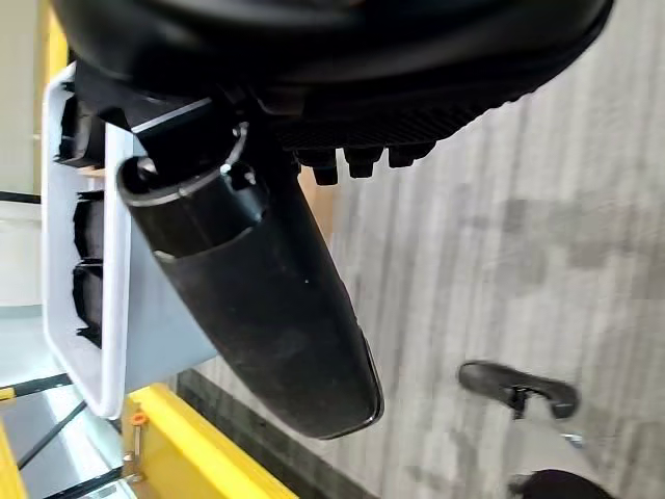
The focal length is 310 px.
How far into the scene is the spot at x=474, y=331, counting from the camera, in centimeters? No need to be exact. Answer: 59 centimeters
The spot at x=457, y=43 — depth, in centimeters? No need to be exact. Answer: 5 centimeters
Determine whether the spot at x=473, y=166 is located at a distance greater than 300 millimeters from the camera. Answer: yes
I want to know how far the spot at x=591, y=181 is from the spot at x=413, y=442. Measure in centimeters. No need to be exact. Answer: 59 centimeters
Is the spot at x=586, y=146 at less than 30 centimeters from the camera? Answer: no
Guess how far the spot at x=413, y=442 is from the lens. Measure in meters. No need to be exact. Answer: 0.66 meters
